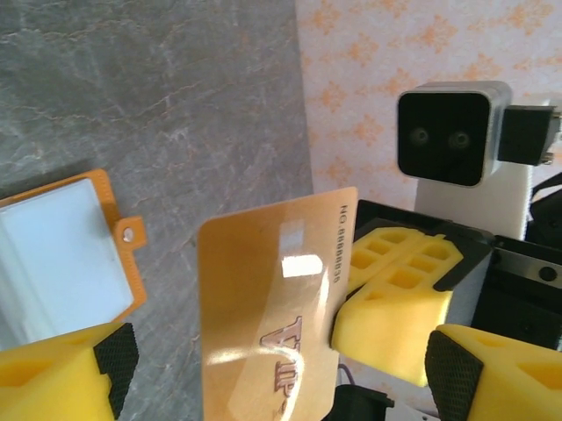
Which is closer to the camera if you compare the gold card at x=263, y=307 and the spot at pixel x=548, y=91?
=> the gold card at x=263, y=307
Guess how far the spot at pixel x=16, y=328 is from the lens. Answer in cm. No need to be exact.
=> ~18 centimetres
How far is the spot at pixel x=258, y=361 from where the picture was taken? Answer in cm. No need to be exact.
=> ~9 centimetres
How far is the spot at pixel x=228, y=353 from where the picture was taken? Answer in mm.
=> ~83 millimetres
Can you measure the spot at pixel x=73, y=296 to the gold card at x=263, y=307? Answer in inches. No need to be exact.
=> ~7 inches
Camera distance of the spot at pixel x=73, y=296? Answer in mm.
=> ~207 millimetres
